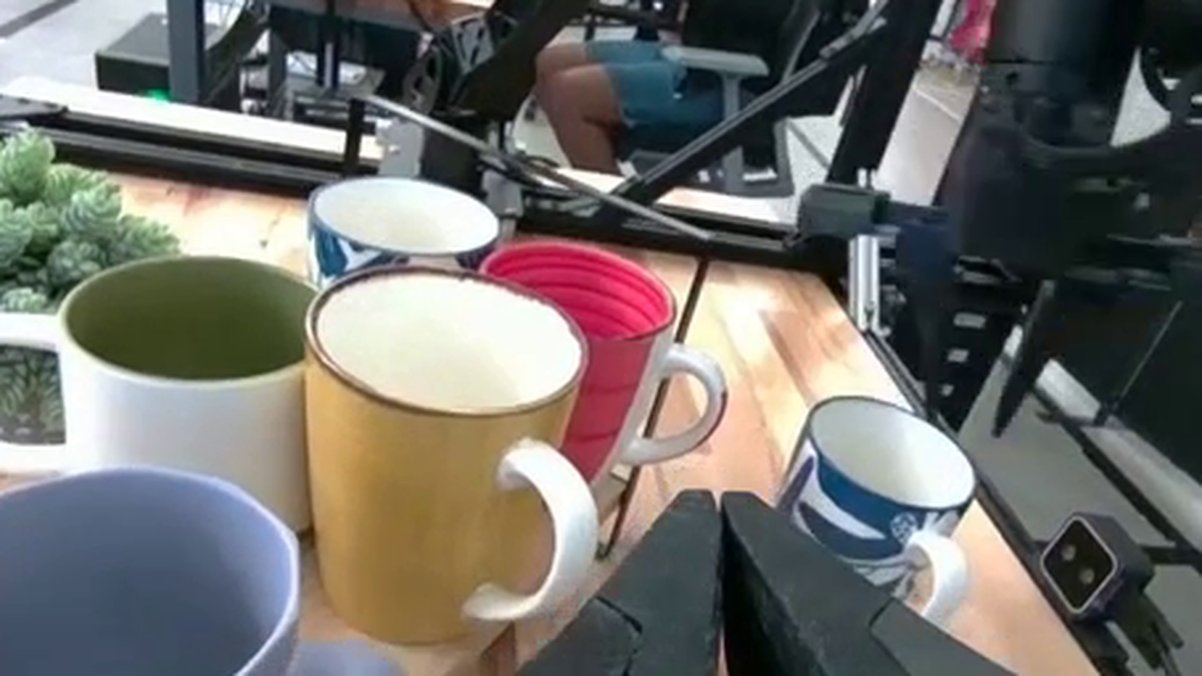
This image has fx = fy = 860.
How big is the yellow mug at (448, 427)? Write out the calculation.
Real size ≈ 13.6 cm
Endpoints: (438, 270), (462, 633)
Size in pixels = √((462 - 438)² + (633 - 270)²) = 364 px
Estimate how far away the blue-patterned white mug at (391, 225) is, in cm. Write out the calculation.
Real size ≈ 8.1 cm
Endpoints: (310, 236), (491, 213)
Size in pixels = √((491 - 310)² + (236 - 213)²) = 182 px
Depth = focal length × real size / size in pixels = 860 × 8.1 / 182 = 38.3 cm
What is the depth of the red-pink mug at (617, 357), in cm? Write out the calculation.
Real size ≈ 10.9 cm
Endpoints: (567, 243), (663, 460)
Size in pixels = √((663 - 567)² + (460 - 243)²) = 237 px
Depth = focal length × real size / size in pixels = 860 × 10.9 / 237 = 39.6 cm
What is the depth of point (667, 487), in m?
0.513
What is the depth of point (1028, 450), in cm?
243.1
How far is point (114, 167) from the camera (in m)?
0.691
